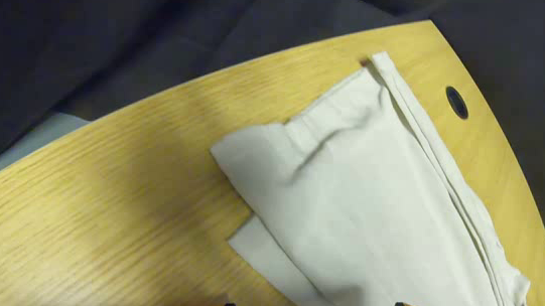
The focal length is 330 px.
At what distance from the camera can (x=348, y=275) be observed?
183mm

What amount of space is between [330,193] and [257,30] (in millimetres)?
452

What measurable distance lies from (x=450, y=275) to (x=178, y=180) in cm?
23.7

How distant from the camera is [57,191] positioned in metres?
0.130

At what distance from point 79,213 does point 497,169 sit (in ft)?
1.663

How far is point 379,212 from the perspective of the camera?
21.4 cm

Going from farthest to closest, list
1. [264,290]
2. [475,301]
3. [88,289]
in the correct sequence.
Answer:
[475,301] → [264,290] → [88,289]

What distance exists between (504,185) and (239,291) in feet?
1.448

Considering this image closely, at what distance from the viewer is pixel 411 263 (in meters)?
0.212

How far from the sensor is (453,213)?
0.262m

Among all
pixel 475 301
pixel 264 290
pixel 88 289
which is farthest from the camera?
pixel 475 301

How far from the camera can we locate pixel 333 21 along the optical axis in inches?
18.96

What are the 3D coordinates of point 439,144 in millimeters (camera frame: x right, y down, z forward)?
(163, -12, 286)

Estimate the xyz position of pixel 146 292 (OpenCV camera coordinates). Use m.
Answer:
(-0.063, 0.073, 0.133)

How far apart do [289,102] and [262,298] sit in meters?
0.148

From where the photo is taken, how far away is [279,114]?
0.217m

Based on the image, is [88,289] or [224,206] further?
[224,206]

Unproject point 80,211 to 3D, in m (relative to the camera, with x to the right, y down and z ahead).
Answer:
(-0.093, 0.029, 0.132)

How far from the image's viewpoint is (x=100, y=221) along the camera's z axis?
5.33 inches

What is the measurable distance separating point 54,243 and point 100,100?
63.2 centimetres

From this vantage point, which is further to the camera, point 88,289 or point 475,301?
point 475,301

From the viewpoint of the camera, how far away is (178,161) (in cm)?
16.8

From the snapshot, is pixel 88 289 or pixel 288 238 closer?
pixel 88 289
